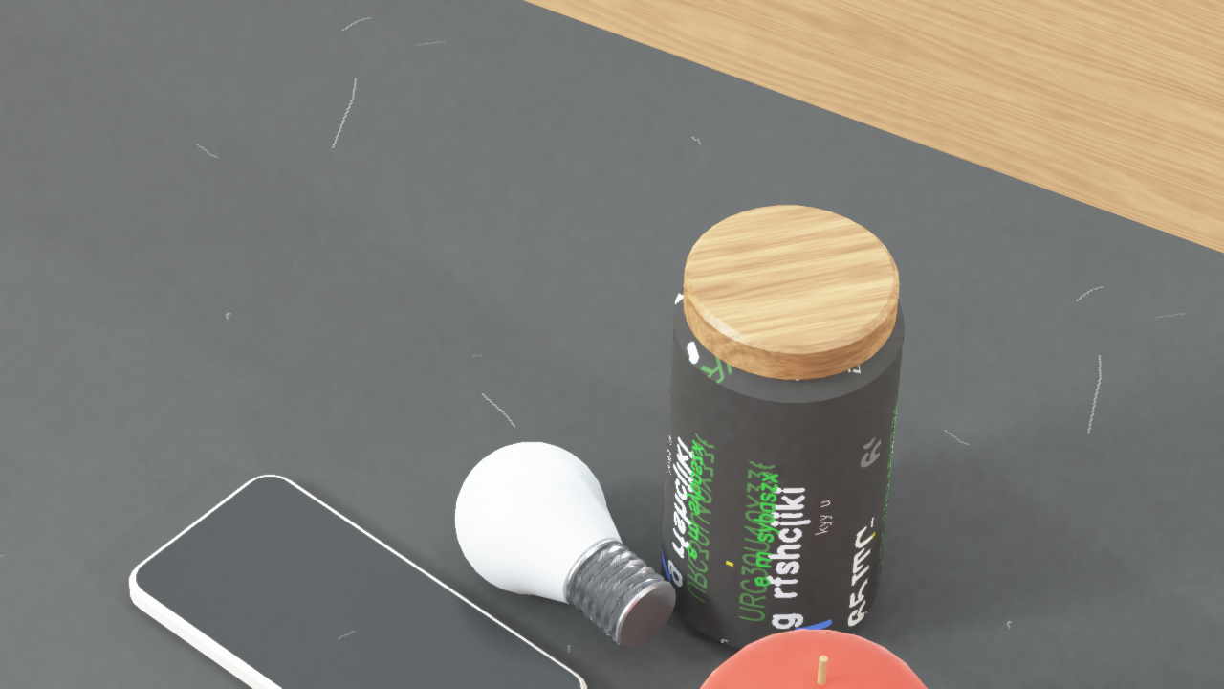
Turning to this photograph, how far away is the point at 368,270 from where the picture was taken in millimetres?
1576

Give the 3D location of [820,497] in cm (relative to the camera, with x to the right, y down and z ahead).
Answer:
(6.4, 4.7, 139.8)

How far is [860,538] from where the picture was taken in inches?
56.06

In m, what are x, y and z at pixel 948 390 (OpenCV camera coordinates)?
(0.114, 0.016, 1.541)

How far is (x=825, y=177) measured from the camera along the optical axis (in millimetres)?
1616

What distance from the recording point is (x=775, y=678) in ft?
4.415

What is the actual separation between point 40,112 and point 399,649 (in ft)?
0.972

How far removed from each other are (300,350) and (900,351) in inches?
9.90

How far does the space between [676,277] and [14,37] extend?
0.270 meters

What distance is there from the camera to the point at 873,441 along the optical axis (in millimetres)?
1396

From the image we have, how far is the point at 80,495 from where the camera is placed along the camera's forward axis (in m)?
1.496

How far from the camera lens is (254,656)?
4.711 ft

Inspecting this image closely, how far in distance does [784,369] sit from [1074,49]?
5.266ft

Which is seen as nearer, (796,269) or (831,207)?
(796,269)

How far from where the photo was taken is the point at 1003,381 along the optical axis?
60.82 inches

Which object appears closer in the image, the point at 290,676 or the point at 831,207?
the point at 290,676

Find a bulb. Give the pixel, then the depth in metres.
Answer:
[557,541], 1.434 metres

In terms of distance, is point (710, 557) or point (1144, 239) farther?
point (1144, 239)
